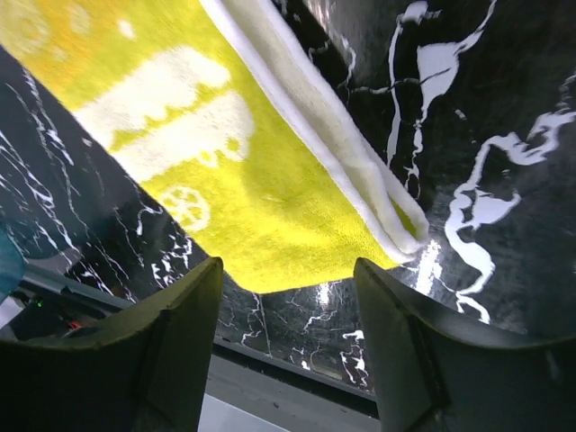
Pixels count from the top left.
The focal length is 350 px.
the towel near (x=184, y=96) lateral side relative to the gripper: Left
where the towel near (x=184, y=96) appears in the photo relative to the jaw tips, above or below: Above
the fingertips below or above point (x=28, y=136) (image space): Below
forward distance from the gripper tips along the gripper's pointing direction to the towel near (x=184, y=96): 0.06 meters
